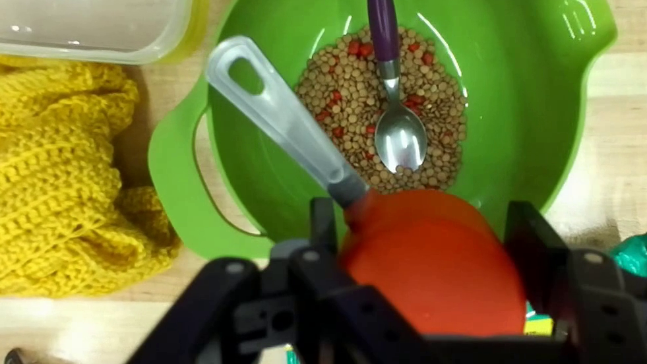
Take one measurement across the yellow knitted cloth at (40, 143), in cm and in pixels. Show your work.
True span ≈ 14.7 cm
Endpoints: (26, 59), (67, 296)
Apparent span = √((67 − 26)² + (296 − 59)²) = 241 px
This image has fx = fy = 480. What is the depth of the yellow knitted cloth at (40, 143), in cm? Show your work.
Distance from the camera = focal length × true span / apparent span = 480 × 14.7 / 241 = 29.3 cm
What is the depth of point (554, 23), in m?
0.247
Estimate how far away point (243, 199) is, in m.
0.260
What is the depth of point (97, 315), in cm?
36.2
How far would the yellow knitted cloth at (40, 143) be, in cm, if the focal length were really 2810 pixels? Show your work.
Distance from the camera = focal length × true span / apparent span = 2810 × 14.7 / 241 = 171.4 cm
